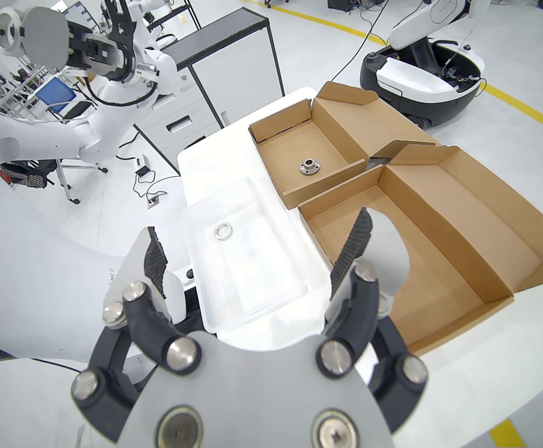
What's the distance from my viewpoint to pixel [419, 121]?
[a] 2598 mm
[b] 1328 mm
[b] 1328 mm
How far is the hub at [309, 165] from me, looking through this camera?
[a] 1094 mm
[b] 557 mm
[b] 557 mm
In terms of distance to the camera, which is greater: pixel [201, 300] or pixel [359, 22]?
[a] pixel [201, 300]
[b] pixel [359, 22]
[b] pixel [359, 22]
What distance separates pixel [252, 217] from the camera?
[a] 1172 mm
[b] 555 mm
[b] 555 mm
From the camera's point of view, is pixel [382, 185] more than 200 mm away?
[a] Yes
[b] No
[a] Yes
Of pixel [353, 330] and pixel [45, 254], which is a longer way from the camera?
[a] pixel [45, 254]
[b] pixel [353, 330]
[a] pixel [45, 254]
